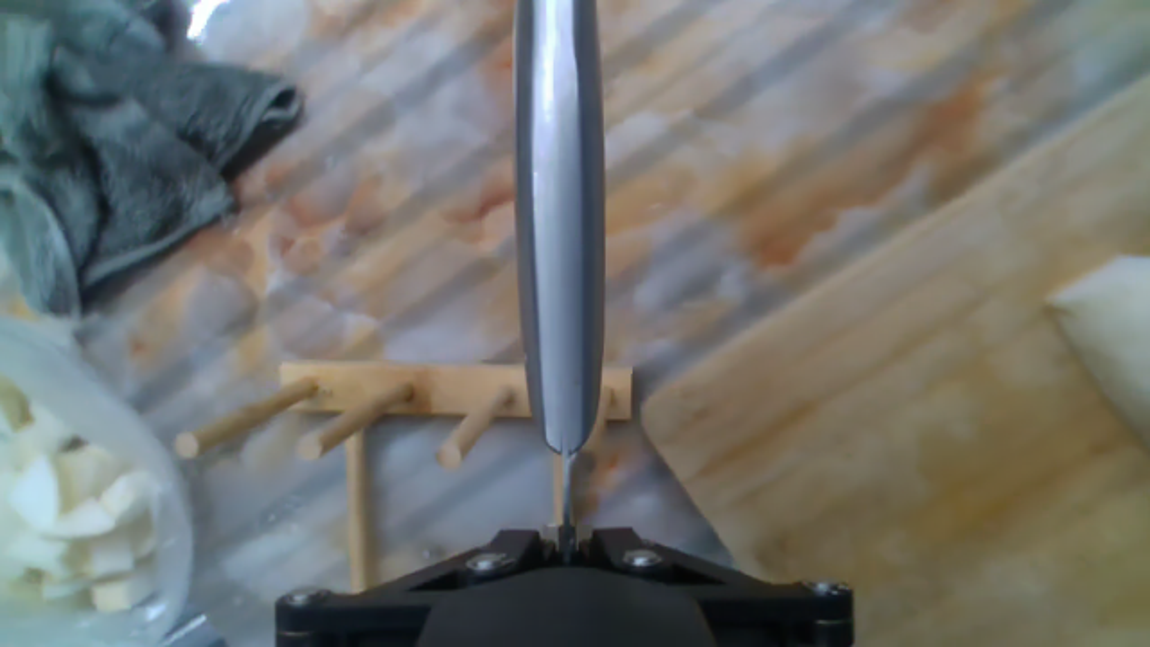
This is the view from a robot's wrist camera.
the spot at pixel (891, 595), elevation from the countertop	0.016 m.
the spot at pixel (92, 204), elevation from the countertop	0.016 m.
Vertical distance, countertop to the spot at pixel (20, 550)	0.043 m.
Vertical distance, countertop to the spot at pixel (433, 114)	0.000 m.
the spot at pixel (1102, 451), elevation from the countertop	0.017 m.
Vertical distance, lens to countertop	0.357 m.
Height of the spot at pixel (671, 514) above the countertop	0.000 m.
